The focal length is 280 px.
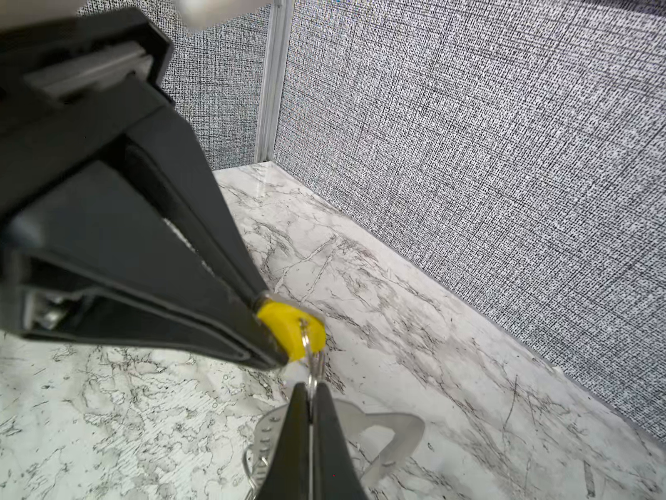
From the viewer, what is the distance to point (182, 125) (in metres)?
0.075

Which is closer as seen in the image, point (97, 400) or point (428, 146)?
point (97, 400)

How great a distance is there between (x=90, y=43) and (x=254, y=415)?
330 millimetres

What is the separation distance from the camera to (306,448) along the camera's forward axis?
0.221 ft

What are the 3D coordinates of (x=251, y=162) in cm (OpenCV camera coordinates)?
(-25.4, -25.2, 83.6)

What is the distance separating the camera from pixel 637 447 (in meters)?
0.433

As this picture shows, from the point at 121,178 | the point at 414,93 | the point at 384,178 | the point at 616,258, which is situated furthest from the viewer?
the point at 384,178

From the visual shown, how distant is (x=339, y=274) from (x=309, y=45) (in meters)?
0.524

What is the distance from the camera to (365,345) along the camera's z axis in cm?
42.2

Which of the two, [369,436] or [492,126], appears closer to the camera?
[369,436]

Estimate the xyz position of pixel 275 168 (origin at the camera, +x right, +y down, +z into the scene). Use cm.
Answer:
(-16.4, -21.3, 76.6)

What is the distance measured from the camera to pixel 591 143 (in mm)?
423

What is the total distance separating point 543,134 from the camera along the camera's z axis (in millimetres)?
451

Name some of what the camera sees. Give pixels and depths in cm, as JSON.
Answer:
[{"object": "yellow key", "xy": [293, 329], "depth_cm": 8.9}]

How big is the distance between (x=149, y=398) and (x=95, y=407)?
48 millimetres

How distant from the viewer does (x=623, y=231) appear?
434 millimetres

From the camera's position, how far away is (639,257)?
17.07 inches

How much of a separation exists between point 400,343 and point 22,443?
43.4cm
